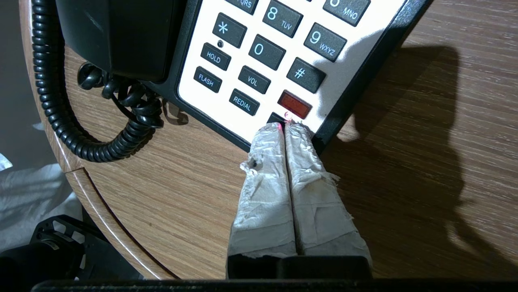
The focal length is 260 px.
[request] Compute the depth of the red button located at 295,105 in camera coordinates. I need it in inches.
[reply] 4.4 inches
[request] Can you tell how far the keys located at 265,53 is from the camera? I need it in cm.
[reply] 10.8 centimetres
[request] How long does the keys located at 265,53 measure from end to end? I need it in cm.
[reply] 1.4 centimetres
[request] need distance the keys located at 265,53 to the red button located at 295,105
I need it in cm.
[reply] 2.5 centimetres
